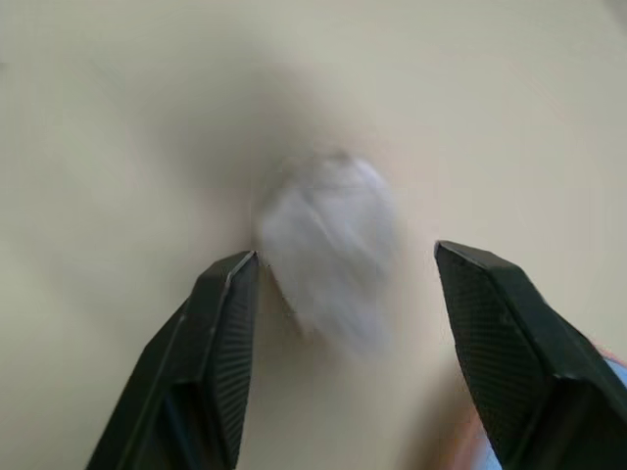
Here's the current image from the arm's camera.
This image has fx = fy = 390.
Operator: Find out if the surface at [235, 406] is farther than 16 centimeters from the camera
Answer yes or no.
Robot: no
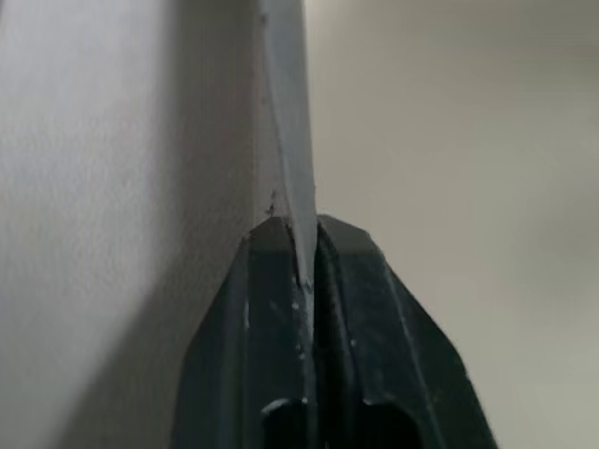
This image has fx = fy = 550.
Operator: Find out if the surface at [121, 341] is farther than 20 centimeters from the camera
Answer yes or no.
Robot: no
